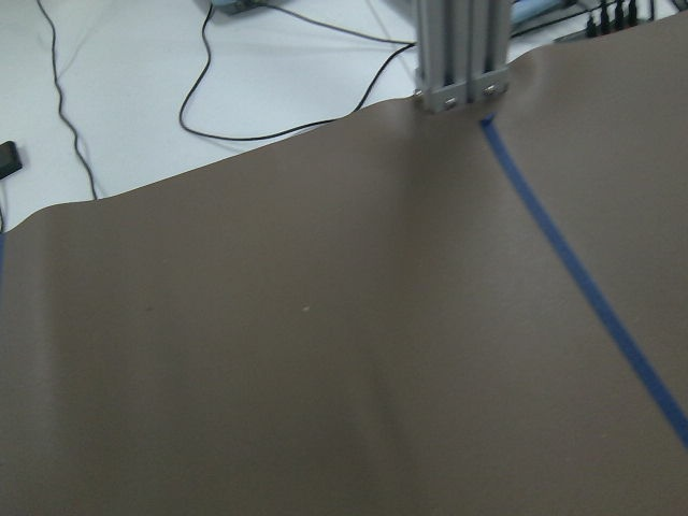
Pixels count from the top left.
The real-world distance between the spot at pixel (65,486) and the spot at pixel (417,493) is approximately 209 mm.
Relative to the camera, the spot at pixel (314,244) sits at a depth of 351 mm.
The spot at pixel (32,453) appears at a camera distance of 310 mm.
The spot at pixel (312,487) lies at roughly 275 mm from the camera.
The spot at pixel (489,344) has a depth from the camera of 297 mm.
The direct distance between the spot at pixel (314,244) and the spot at pixel (181,349) works out to 114 mm.
